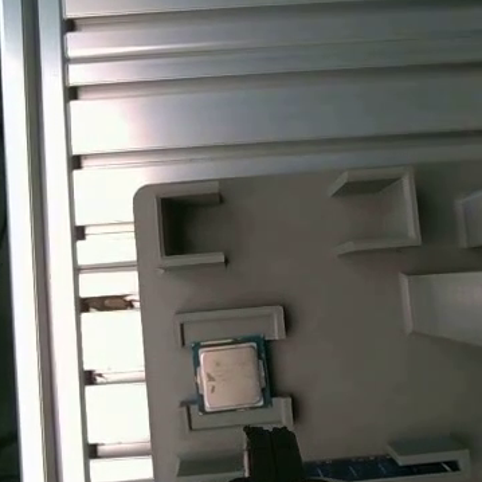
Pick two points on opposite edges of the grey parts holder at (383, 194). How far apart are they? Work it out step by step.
Physical span ≈ 4.0 cm
Opposite edges: (369, 169), (378, 250)
Apparent span = sqrt((378 - 369)^2 + (250 - 169)^2) = 81 px
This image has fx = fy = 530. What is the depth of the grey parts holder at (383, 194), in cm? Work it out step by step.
Depth = focal length * physical span / apparent span = 530 * 4.0 / 81 = 26.2 cm
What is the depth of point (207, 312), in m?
0.276
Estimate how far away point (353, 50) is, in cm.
30.4
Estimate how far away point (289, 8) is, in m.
0.305
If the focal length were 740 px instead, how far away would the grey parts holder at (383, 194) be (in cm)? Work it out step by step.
Depth = focal length * physical span / apparent span = 740 * 4.0 / 81 = 36.5 cm
